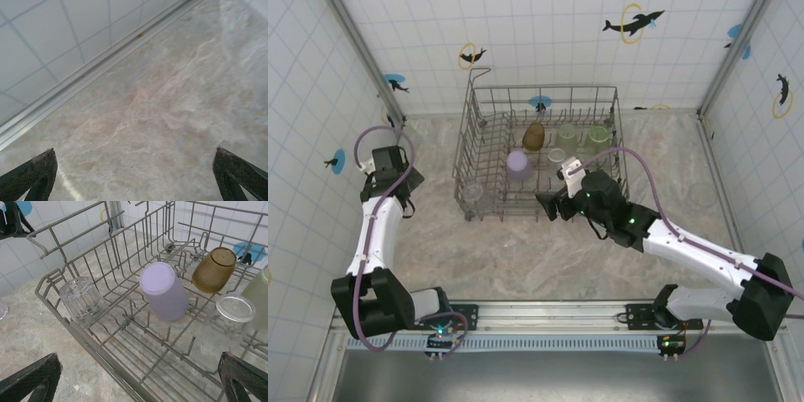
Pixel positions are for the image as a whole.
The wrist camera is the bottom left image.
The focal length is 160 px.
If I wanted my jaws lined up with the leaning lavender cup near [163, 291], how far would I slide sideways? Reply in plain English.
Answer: Should be 40 mm right.
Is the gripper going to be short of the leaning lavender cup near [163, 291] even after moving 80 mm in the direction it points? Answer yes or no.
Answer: Yes.
